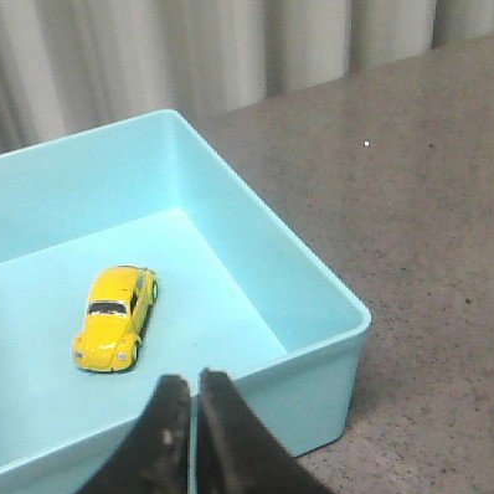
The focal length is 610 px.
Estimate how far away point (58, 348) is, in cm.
47.5
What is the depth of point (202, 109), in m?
0.797
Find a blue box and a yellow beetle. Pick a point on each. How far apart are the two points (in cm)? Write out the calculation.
Blue box: at (11, 232), depth ≈ 54.8 cm
Yellow beetle: at (122, 297), depth ≈ 45.4 cm
Gap across the image ≈ 12.1 cm
Depth gap = 54.8 - 45.4 = 9.4 cm
Distance = √(gap across the image² + depth gap²) = √(12.1² + 9.4²) = 15.3 cm
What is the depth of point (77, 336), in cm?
44.7
